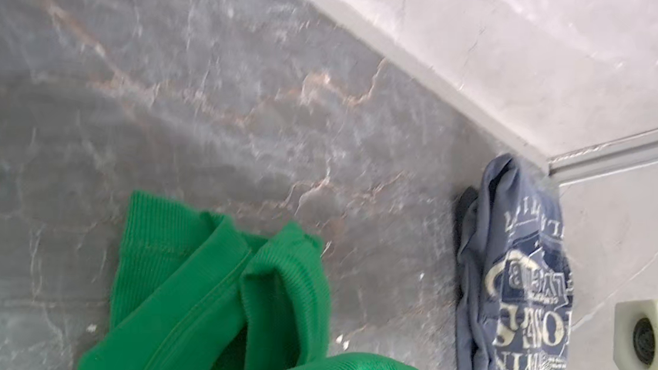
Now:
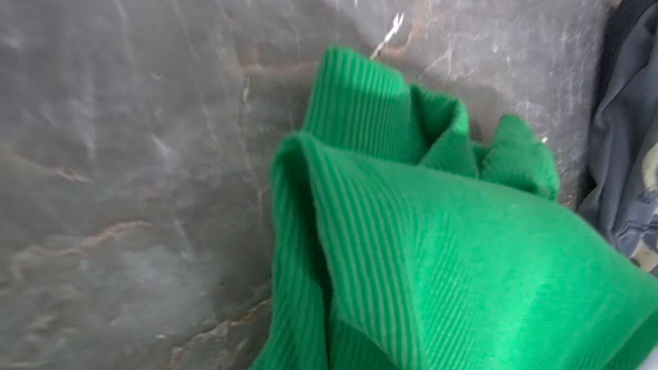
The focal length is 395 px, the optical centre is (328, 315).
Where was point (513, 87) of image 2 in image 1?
[394, 254]
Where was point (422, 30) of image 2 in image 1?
[338, 243]
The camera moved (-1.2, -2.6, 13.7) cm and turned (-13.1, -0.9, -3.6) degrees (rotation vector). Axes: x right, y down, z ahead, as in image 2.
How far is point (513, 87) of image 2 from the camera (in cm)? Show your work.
Match in image 1: (394, 254)
Lens distortion: small, but non-square pixels can throw off triangulation
Depth by eye ≈ 15.9 cm
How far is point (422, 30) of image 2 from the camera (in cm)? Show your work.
Match in image 1: (338, 243)
Lens distortion: small, but non-square pixels can throw off triangulation
Depth by eye ≈ 11.8 cm
